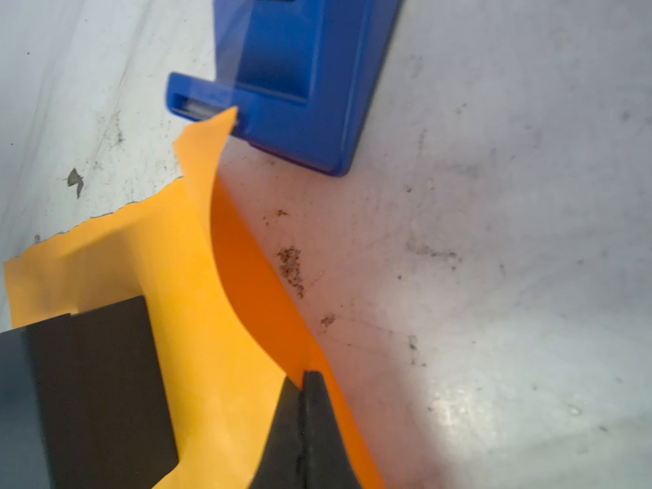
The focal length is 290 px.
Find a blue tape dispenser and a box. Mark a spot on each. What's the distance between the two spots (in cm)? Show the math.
Blue tape dispenser: pixel (295, 73), depth: about 10.0 cm
Box: pixel (71, 388), depth: about 18.3 cm
Gap across the image: about 20.4 cm
Depth gap = 18.3 - 10.0 = 8.3 cm
Straight-line distance = sqrt(gap across the image^2 + depth gap^2) = sqrt(20.4^2 + 8.3^2) = 22.0 cm
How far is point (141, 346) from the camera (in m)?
0.223
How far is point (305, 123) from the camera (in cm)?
10.3
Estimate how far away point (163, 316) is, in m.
0.224
